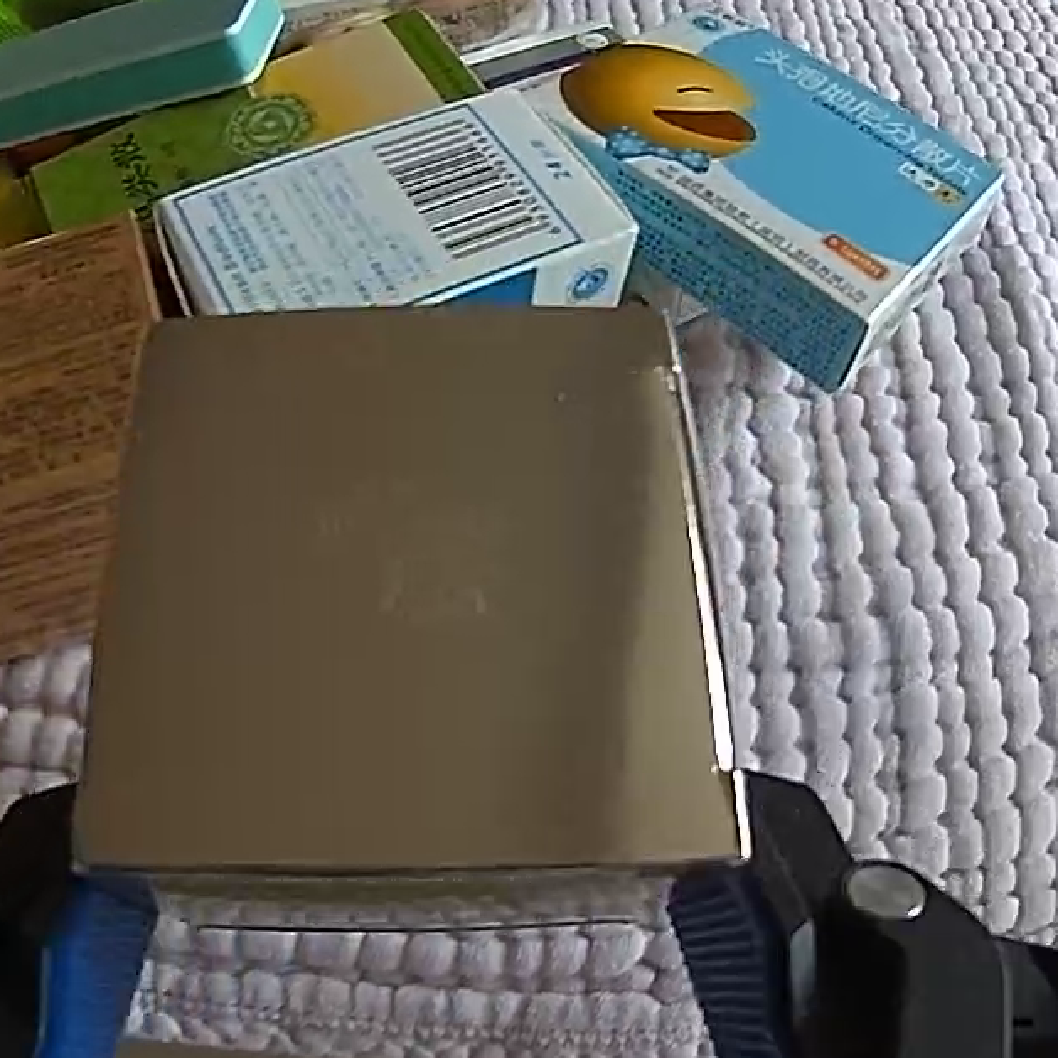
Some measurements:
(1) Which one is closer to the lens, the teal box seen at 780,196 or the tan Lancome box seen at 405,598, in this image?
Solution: The tan Lancome box.
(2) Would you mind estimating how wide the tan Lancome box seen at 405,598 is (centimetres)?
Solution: Approx. 5.0 cm.
